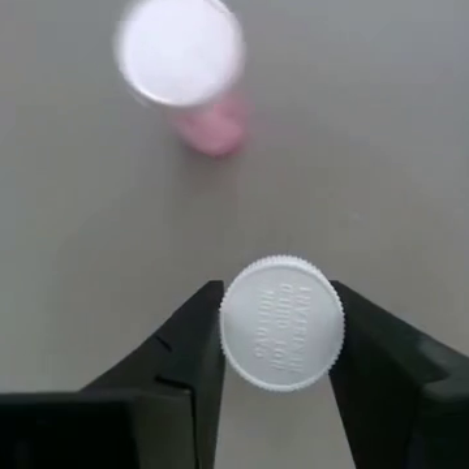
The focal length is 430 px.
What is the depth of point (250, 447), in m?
0.149
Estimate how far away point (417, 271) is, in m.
0.149
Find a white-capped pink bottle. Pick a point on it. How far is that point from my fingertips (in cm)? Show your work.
Where the fingertips would meet: pixel (284, 306), depth: about 10.9 cm
White-capped pink bottle: pixel (282, 323), depth: about 8.7 cm
Forward = object depth - fingertip depth = 8.7 - 10.9 = -2.2 cm
Right of the fingertips: about -0.3 cm
Down from the fingertips: about 0.0 cm
Distance = sqrt(forward^2 + right^2 + down^2) = sqrt((-2.2)^2 + (-0.3)^2 + 0.0^2) = 2.2 cm
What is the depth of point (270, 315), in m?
0.087
